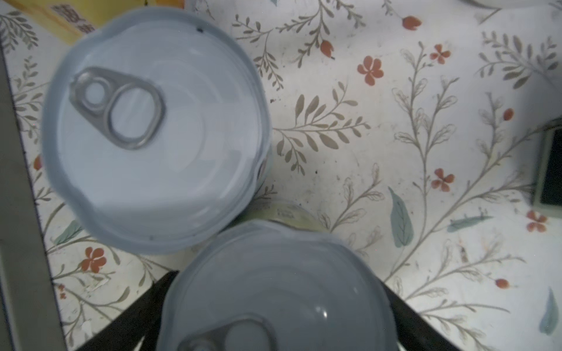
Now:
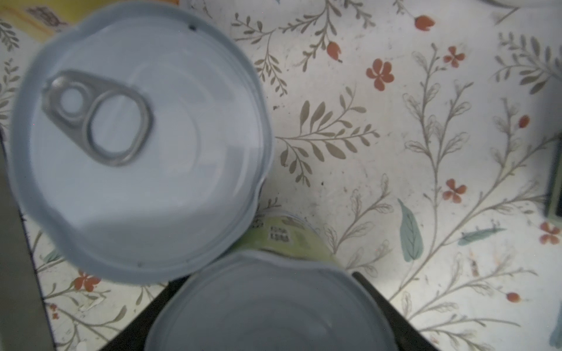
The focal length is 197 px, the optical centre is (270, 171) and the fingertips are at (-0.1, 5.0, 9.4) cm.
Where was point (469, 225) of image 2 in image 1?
[458, 212]
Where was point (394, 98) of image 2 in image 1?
[384, 92]
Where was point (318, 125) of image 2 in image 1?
[313, 117]
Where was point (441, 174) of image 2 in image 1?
[429, 164]
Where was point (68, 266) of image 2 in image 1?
[76, 248]
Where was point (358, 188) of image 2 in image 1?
[350, 177]
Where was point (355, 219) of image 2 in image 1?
[347, 206]
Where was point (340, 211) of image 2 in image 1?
[333, 198]
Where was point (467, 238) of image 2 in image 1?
[456, 225]
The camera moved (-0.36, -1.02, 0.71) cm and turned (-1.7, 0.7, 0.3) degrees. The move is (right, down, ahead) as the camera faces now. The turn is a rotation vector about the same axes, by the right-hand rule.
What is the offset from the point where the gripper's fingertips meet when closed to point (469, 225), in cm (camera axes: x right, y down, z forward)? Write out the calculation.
In image 1: (458, 212)
Lens distortion: small
Corrected for the turn = (458, 212) rotated by (1.7, -0.7, -0.3) degrees = (453, 205)
Disparity in y = 205 − 225 = -20 px
Pixels from centre = 205 − 171 = 34 px
Depth = (focal length × move down − pixels from centre × move ahead) / disparity = (197 × (-1.02) − 34 × 0.71) / (-20) = (-200.94 − 24.14) / (-20) = -225.08 / (-20) = 11.3 cm
Right of the camera ≈ 11.5 cm
Down from the camera ≈ 2.9 cm
Offset = (right, down, depth) − fingertips = (11.5, 2.9, 11.3) − (-0.1, 5.0, 9.4) = (11.6, -2.1, 1.9) cm
Would closing now pinch that exact spot? no
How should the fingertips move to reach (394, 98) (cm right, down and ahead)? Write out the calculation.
In image 1: (384, 92)
Lens distortion: small, but non-square pixels can throw off triangulation
Estimated depth ≈ 11.9 cm
Right of the camera ≈ 7.5 cm
Down from the camera ≈ -4.1 cm
Offset = (right, down, depth) − fingertips = (7.5, -4.1, 11.9) − (-0.1, 5.0, 9.4) = (7.6, -9.1, 2.5) cm
Would closing now pinch that exact spot? no
